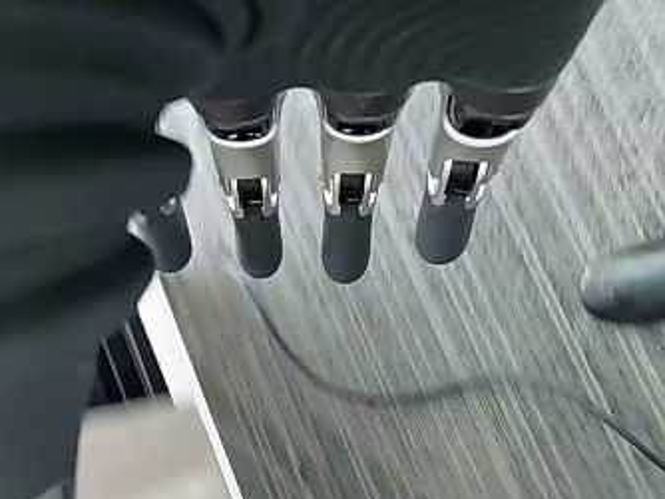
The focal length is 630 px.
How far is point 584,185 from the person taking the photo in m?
0.657

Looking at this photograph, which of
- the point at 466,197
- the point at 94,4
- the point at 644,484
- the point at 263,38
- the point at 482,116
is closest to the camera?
the point at 94,4

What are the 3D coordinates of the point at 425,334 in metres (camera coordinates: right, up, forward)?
(0.105, -0.099, 0.712)

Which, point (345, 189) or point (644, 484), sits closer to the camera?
point (345, 189)

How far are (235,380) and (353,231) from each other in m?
0.668

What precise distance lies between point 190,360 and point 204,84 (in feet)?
2.638

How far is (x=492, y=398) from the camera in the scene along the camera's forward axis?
67.4 cm

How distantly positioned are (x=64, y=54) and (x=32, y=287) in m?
0.020

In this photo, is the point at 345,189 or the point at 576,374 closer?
the point at 345,189

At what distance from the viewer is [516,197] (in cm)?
68.3

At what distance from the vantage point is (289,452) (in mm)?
775

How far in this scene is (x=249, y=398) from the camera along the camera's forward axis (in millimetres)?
805

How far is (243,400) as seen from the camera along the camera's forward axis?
2.657 feet

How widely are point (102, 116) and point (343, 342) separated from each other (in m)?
0.706

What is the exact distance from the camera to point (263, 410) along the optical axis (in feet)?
2.607

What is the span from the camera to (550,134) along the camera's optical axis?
2.214 ft

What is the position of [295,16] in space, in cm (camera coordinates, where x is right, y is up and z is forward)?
(-0.4, 2.6, 7.6)

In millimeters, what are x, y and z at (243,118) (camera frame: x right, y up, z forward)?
(-18, 26, 134)

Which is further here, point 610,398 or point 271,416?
point 271,416

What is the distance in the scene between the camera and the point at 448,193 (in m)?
0.163

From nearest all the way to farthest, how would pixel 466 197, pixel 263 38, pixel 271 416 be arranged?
pixel 263 38, pixel 466 197, pixel 271 416

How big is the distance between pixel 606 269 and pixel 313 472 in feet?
1.328

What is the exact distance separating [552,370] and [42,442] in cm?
65.2
